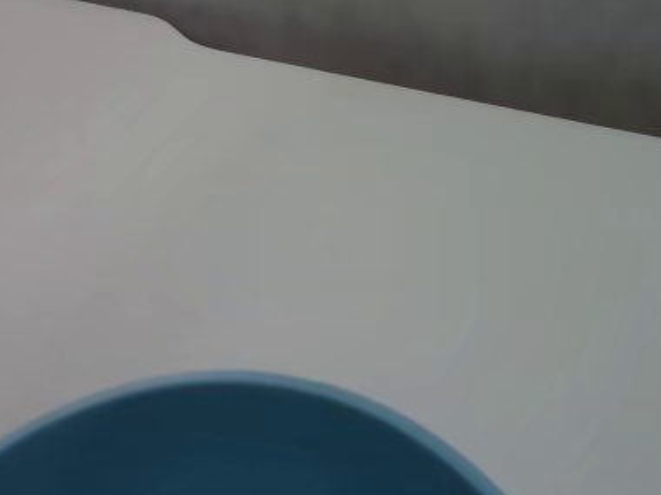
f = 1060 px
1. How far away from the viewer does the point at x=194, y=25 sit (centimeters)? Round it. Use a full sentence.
From the viewpoint of this photo, the point at x=194, y=25 is 66 cm away.
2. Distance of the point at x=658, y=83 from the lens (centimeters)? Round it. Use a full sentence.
The point at x=658, y=83 has a depth from the camera of 55 cm.
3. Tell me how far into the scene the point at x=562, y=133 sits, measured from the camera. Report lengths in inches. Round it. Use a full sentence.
Measured from the camera, the point at x=562, y=133 is 20 in away.
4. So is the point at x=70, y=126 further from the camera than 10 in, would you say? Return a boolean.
True
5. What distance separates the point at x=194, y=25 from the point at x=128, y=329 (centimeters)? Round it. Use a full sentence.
The segment joining the point at x=194, y=25 and the point at x=128, y=329 has a length of 29 cm.
